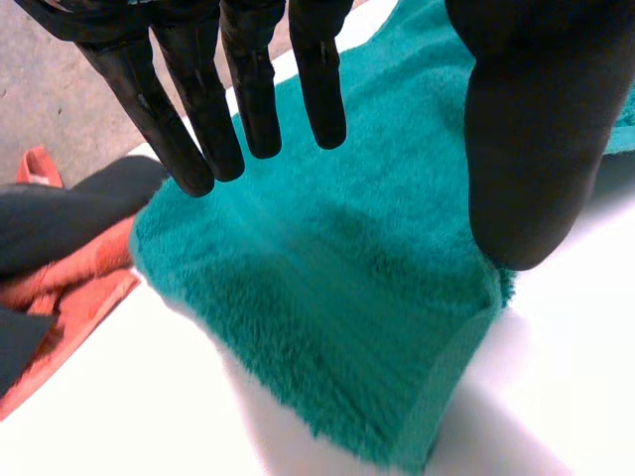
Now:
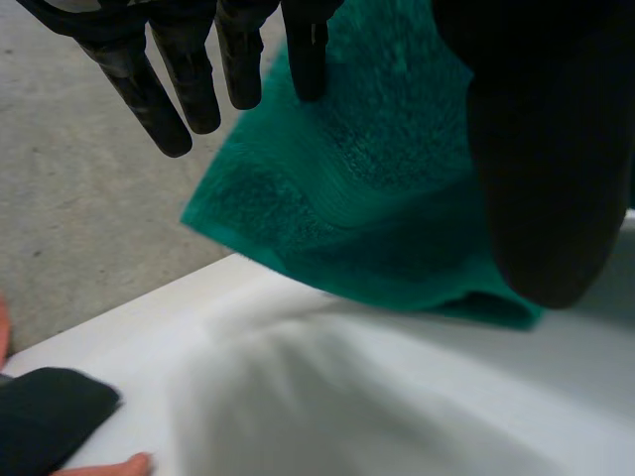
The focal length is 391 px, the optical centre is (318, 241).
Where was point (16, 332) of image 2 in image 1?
[63, 176]
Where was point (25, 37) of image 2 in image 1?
out of view
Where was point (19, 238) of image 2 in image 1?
[42, 99]
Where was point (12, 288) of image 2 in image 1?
[50, 141]
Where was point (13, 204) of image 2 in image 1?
[28, 70]
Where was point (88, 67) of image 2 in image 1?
out of view
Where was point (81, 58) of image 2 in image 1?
out of view
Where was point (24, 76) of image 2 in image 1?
out of view
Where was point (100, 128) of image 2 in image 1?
out of view
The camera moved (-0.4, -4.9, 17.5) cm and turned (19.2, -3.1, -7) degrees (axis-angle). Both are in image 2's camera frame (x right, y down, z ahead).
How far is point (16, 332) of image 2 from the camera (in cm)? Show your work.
Match in image 1: (63, 176)
Lens distortion: small
Corrected for the turn = (63, 176) rotated by (-19.2, 3.1, 7) degrees = (96, 280)
Disparity in x = 96 - 16 = 80 px
Pixels from centre = 96 - 318 = -222 px
Depth = (focal length * move right - pixels from centre * move ahead) / disparity = (391 * (-0.4) - (-222) * 17.5) / 80 = (-156.4 - (-3885)) / 80 = 3728.6 / 80 = 46.6 cm
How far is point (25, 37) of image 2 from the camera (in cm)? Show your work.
Match in image 1: out of view, so can't triangulate
Depth by eye: about 43.7 cm
